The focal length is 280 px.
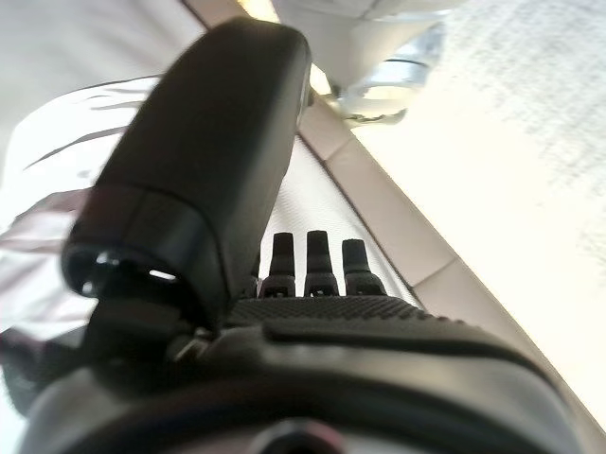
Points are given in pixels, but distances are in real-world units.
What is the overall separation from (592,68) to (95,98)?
78.7cm

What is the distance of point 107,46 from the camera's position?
0.325 metres

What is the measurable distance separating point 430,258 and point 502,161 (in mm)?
295

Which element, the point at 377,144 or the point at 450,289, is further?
the point at 377,144

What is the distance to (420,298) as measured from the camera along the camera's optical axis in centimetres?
43.6

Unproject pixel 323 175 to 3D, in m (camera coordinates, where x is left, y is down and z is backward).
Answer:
(-0.065, -0.075, -0.425)

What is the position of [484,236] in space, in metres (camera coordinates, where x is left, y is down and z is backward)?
(-0.437, 0.024, -0.609)

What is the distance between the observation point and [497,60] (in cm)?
53.1

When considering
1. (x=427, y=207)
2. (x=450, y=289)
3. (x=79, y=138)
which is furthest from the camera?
(x=427, y=207)

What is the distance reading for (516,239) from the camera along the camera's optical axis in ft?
1.934

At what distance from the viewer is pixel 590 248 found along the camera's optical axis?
54.8 cm

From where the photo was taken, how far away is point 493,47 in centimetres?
52.9

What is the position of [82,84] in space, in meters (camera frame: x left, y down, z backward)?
(0.217, -0.156, -0.315)

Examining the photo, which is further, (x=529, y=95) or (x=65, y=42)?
(x=529, y=95)

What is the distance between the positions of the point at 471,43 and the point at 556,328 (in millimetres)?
616

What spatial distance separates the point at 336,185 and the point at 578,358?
67.9 cm

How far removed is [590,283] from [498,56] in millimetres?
486

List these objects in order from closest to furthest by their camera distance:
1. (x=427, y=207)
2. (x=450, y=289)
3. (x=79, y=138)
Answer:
(x=79, y=138) < (x=450, y=289) < (x=427, y=207)

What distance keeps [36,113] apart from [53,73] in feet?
0.160

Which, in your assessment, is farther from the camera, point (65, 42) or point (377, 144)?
point (377, 144)

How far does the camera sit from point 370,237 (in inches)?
16.98

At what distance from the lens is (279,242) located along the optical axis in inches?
5.90

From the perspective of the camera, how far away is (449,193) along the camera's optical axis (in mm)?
614
